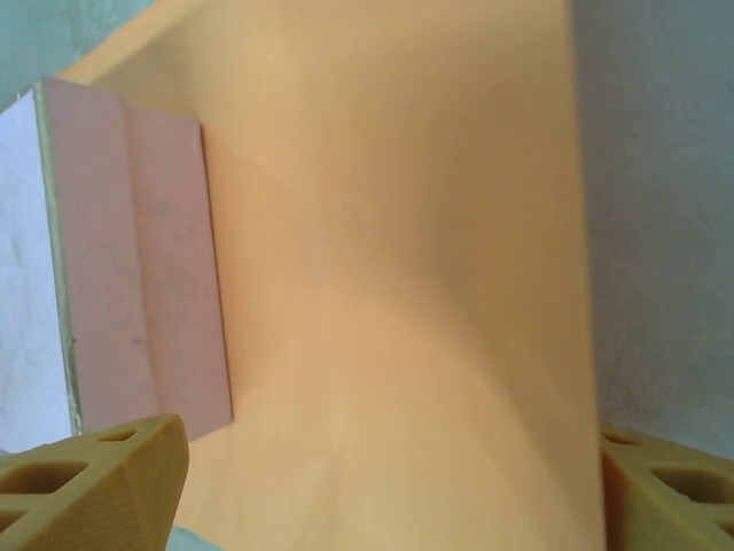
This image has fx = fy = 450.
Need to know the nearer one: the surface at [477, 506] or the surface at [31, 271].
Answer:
the surface at [477, 506]
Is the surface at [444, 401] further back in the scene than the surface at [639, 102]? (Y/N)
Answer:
Y
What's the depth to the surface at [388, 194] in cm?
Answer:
16 cm
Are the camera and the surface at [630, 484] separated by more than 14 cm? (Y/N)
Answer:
N
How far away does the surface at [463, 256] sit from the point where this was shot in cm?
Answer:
14 cm
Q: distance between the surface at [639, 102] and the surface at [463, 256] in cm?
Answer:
6 cm
